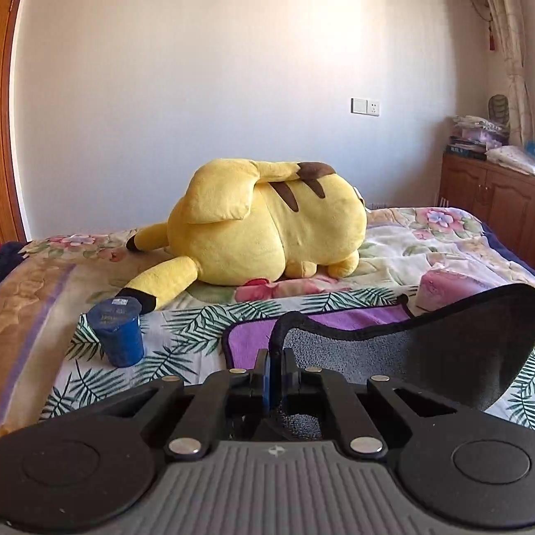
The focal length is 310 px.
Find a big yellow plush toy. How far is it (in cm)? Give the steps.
Position in the image: (267, 234)
Endpoints: (225, 158), (247, 283)
Apparent span = √((247 − 225)² + (283 − 158)²) = 127 px
True span ≈ 22.2 cm
Distance = focal length × true span ÷ apparent span = 310 × 22.2 ÷ 127 = 54.2 cm
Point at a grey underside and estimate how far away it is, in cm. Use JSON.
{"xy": [469, 350], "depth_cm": 18.9}
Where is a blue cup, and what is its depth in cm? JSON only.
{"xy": [118, 333], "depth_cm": 29.9}
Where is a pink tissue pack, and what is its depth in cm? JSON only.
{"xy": [440, 288], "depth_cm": 42.2}
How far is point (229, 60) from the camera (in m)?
1.160
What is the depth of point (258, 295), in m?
0.506
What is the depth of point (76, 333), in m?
0.353
